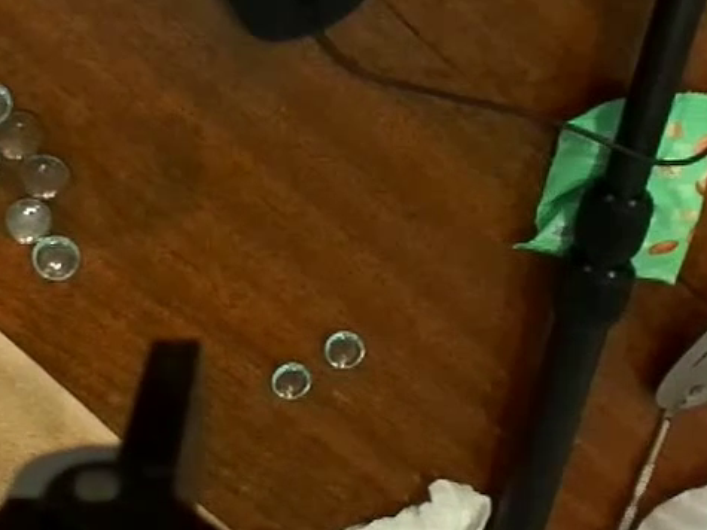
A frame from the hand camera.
The depth of the spot at (63, 521) is 10.7 centimetres.
The spot at (63, 521) lies at a distance from the spot at (15, 311) of about 39.8 centimetres.
Comparing how far the spot at (21, 508) and the spot at (15, 311) are from the camera, the nearer is the spot at (21, 508).
The distance from the camera to the spot at (674, 225) comes out to 51.3 centimetres.
The spot at (596, 334) is at a depth of 50.5 centimetres.
